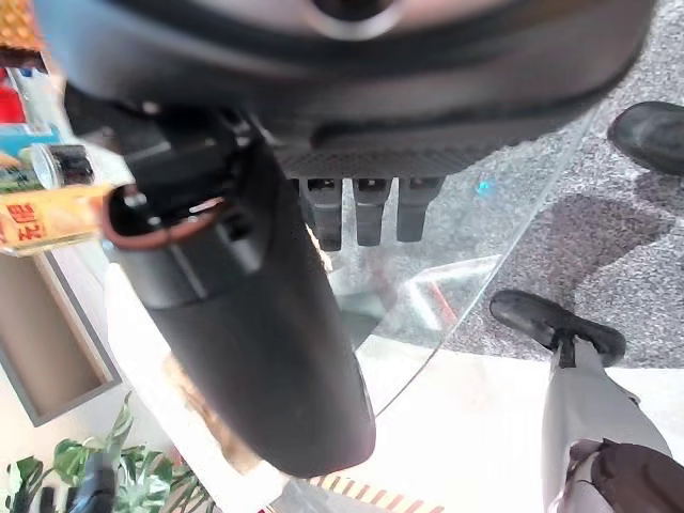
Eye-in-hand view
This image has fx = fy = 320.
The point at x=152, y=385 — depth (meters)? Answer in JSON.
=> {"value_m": 0.462}
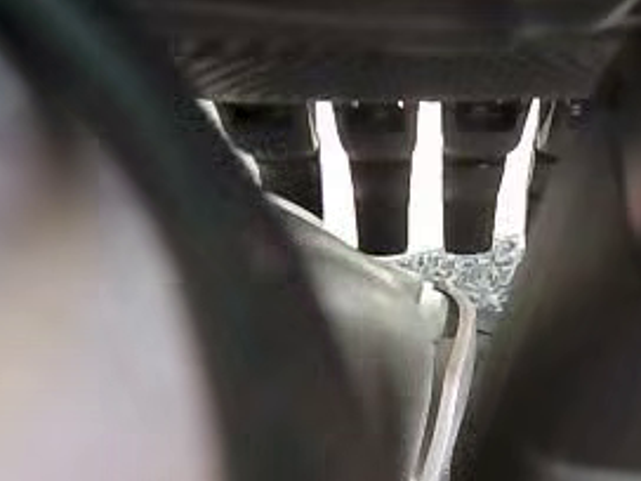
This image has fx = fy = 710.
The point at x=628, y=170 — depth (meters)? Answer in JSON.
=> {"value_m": 0.058}
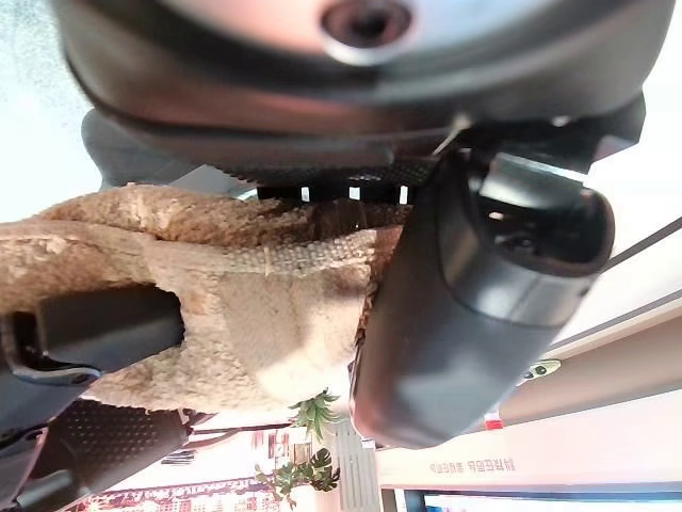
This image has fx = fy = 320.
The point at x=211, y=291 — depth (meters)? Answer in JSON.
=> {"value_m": 0.087}
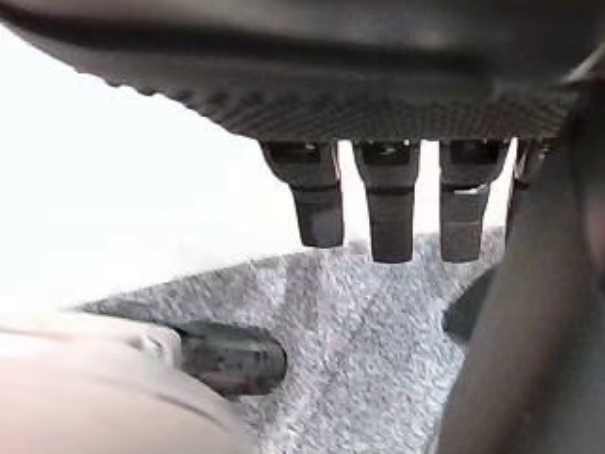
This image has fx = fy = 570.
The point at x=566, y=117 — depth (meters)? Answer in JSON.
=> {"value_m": 0.062}
